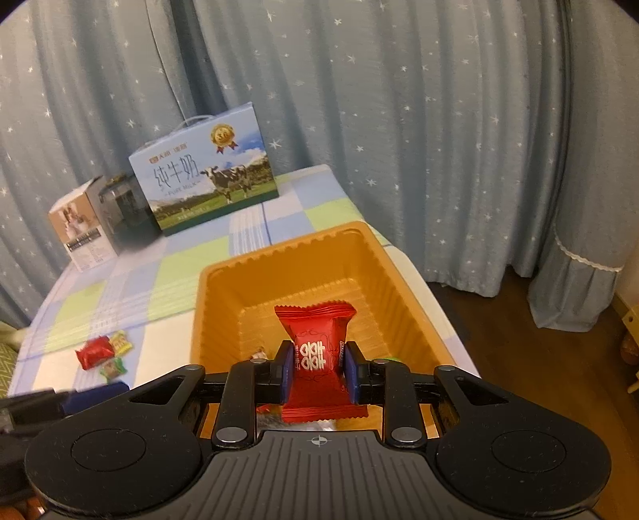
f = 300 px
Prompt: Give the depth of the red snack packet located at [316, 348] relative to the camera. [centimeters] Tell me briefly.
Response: Roughly 13.1 cm from the viewpoint.

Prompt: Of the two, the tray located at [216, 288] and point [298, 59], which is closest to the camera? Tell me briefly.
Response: the tray located at [216, 288]

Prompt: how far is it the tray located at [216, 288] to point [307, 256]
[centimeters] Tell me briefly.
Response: I'd say 12.0 cm.

